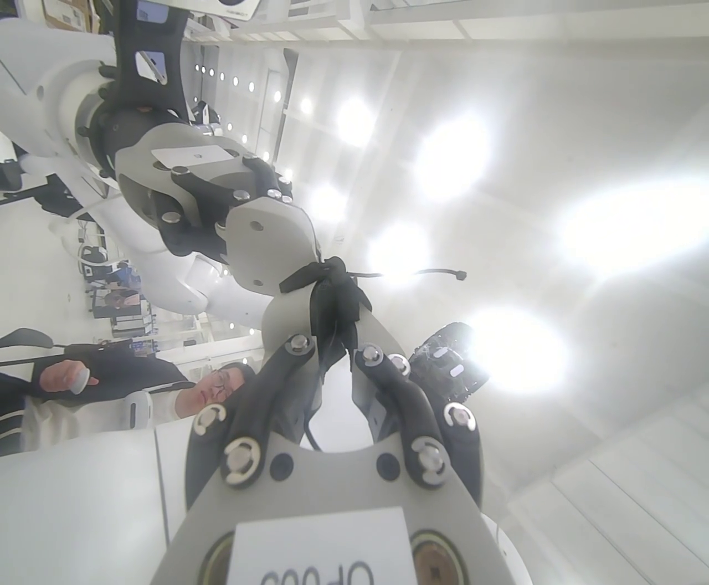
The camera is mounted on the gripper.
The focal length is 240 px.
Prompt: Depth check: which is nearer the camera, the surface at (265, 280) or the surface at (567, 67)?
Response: surface at (265, 280)

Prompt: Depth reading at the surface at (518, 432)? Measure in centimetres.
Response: 417

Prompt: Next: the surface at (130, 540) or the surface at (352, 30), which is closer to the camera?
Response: surface at (130, 540)

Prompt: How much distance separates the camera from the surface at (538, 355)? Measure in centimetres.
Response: 392

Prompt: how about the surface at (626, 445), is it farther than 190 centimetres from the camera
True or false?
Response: True.

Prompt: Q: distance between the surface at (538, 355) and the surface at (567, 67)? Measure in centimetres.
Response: 391

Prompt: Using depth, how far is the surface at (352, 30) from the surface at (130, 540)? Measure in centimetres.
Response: 620

